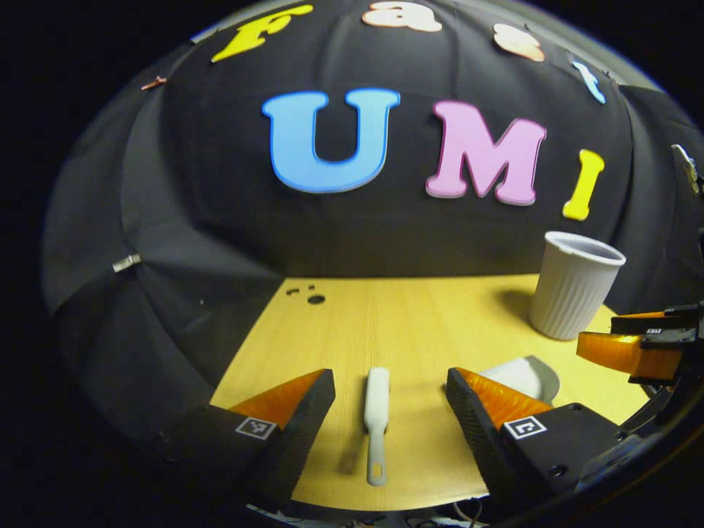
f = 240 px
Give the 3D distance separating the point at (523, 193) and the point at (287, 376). About 80.7 centimetres
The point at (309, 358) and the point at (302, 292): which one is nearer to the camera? The point at (309, 358)
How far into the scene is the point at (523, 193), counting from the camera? About 53.3 centimetres
